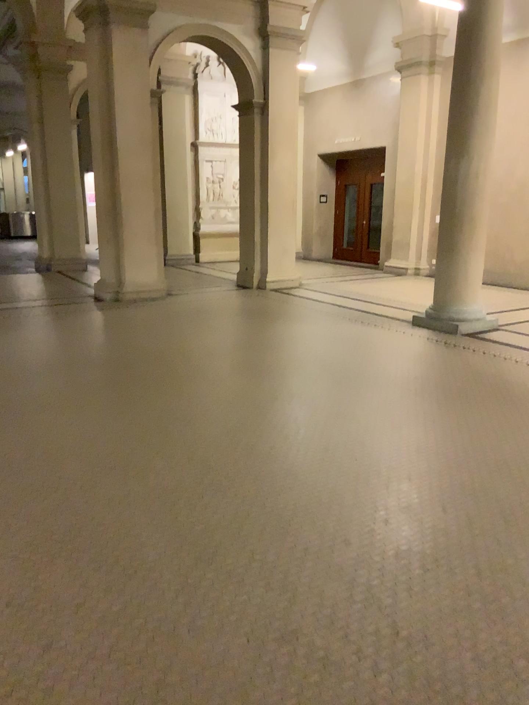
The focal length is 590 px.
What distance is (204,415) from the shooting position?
4.16m

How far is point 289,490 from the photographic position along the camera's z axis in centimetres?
312

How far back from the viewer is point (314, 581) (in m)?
2.38

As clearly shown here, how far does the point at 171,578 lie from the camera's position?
2391mm

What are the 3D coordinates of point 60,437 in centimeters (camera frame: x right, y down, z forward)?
(-131, 60, 378)

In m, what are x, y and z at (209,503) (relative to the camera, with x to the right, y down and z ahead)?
(-0.27, 0.81, 2.98)

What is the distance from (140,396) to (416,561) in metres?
2.63

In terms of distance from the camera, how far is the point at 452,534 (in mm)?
2707

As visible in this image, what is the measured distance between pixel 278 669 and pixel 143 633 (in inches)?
19.8

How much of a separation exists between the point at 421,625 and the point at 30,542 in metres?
1.70

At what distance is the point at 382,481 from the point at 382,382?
5.81 ft

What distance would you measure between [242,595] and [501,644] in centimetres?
95

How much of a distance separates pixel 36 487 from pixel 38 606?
1.01 meters

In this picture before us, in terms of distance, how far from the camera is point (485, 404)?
4.42 m

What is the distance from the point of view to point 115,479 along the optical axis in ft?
10.6

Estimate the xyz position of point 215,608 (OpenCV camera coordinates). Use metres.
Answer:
(-0.18, 1.00, 2.22)

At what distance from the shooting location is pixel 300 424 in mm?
4020

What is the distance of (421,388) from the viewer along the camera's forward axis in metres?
4.77
